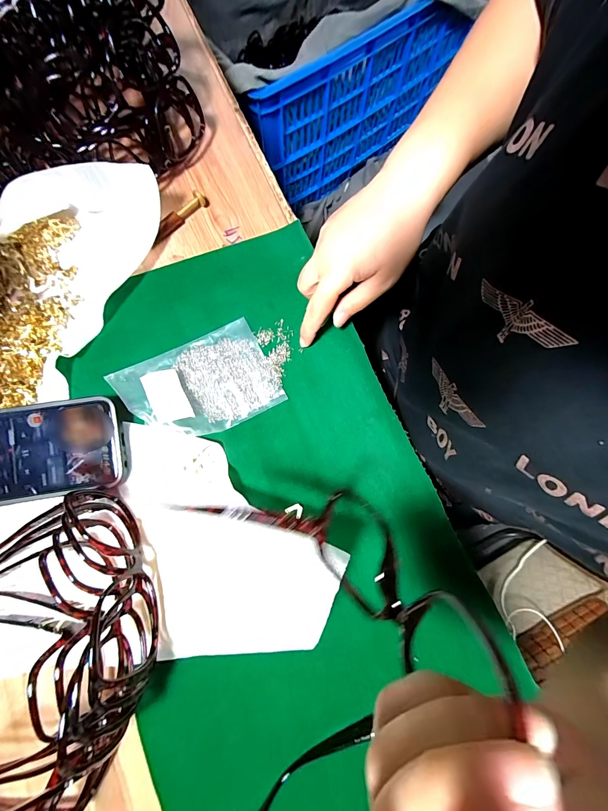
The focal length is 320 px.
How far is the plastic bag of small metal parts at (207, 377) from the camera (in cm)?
28.9
